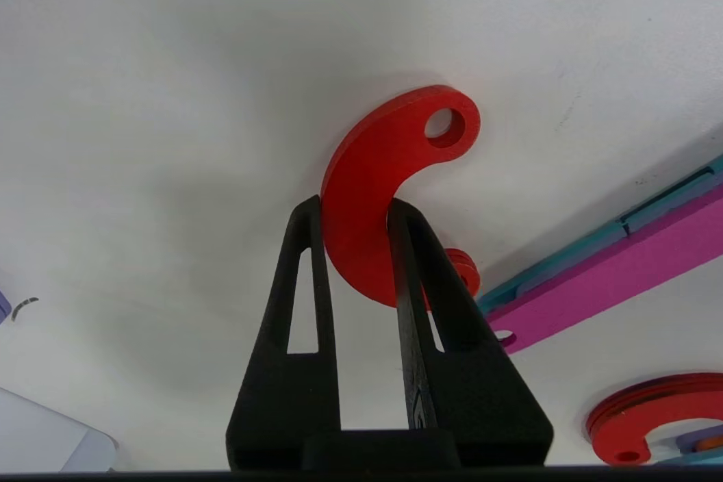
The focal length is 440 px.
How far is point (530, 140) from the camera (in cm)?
11.9
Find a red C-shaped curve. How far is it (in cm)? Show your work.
Location: (370, 187)
Endpoints: (342, 275), (434, 85)
Size in the image = sqrt((434 - 342)^2 + (275 - 85)^2) = 211 px
Real size: about 6.1 cm
Distance from the camera = focal length * real size / size in the image = 440 * 6.1 / 211 = 12.7 cm
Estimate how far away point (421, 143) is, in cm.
11.8
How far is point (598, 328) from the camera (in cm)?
16.4
